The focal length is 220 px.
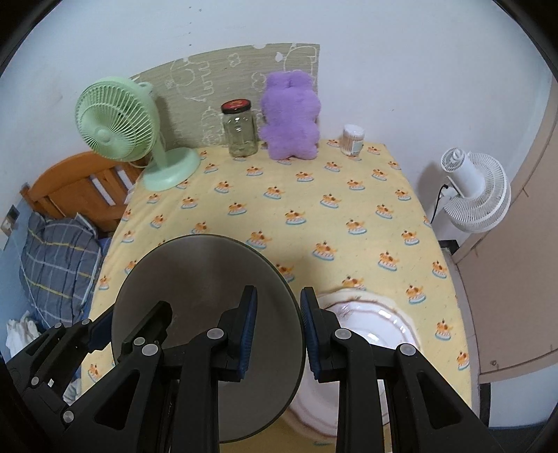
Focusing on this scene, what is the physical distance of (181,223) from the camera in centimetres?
39.9

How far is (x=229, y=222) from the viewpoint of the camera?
0.40 metres

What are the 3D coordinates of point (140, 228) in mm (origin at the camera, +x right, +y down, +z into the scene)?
(-299, -22, 399)

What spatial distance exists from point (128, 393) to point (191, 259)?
0.319 ft

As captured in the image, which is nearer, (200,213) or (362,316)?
(362,316)

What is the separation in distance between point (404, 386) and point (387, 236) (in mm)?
354

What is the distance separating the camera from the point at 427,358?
0.23m

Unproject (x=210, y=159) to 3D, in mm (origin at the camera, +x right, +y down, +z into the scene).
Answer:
(-175, -206, 514)

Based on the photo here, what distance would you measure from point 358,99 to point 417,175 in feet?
1.26

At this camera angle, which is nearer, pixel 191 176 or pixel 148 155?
pixel 191 176

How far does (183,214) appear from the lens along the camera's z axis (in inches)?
16.32

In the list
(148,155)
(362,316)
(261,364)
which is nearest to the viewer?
(261,364)

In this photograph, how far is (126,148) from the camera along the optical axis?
31.8 centimetres

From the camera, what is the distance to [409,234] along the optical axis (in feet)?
1.18

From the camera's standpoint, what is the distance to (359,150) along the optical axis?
1.600 feet

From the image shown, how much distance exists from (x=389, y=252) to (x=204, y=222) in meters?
0.35

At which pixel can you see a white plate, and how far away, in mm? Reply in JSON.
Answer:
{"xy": [380, 331], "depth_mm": 239}

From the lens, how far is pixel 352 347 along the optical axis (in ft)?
0.23
